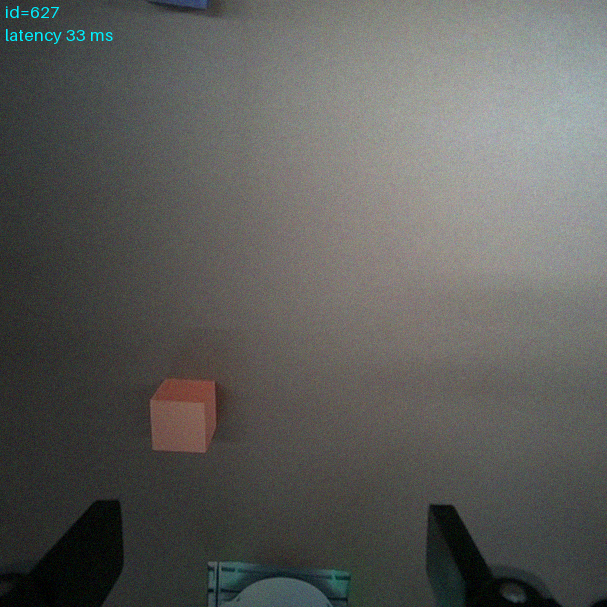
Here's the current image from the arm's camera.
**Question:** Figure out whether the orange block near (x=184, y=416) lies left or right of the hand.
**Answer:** The answer is left.

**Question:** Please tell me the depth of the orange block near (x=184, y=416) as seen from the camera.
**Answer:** Depth: 57.1 cm.

